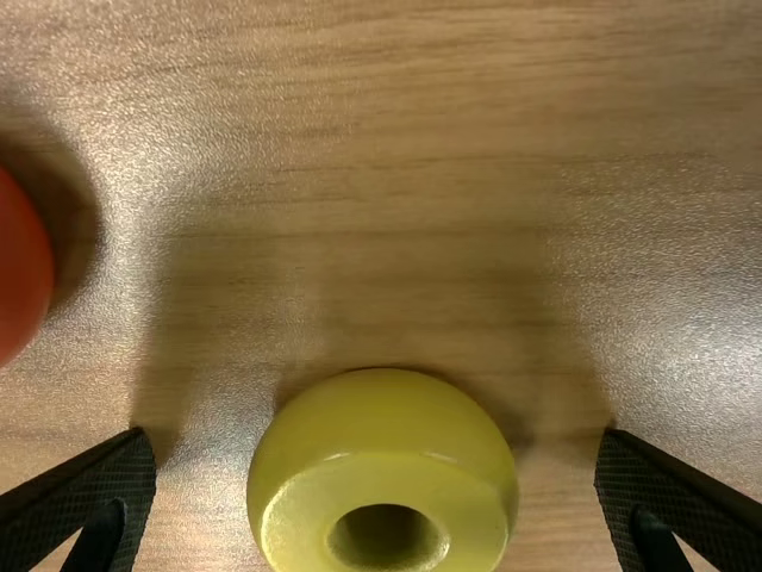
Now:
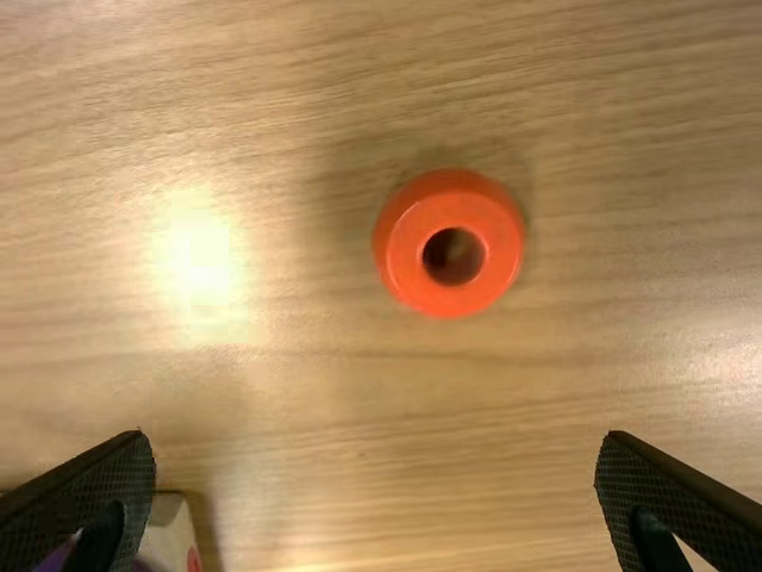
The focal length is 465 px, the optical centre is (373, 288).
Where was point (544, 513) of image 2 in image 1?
out of view
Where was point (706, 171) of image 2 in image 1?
[422, 134]
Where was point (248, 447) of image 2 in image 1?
out of view
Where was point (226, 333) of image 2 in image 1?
out of view
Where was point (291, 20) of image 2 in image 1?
out of view
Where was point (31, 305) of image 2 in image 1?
out of view
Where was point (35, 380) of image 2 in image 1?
out of view
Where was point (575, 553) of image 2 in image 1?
out of view
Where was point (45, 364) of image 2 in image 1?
out of view
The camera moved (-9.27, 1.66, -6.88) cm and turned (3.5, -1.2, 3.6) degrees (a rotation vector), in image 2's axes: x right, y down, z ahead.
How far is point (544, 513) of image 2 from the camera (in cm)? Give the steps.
In image 1: out of view, so can't triangulate
Depth: about 19.3 cm
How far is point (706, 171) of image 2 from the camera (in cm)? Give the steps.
In image 1: (422, 134)
Lens distortion: small
Without the rotation = (422, 134) rotated by (-3.5, 1.2, -3.6) degrees = (422, 162)
Parallax in x = 422 - 706 = -284 px
Pixels from centre = 422 - 373 = 49 px
Depth = (focal length * move right - pixels from centre * move ahead) / parallax = (465 * (-9.27) - 49 * (-6.88)) / (-284) = (-4310.55 - (-337.12)) / (-284) = -3973.43 / (-284) = 14.0 cm
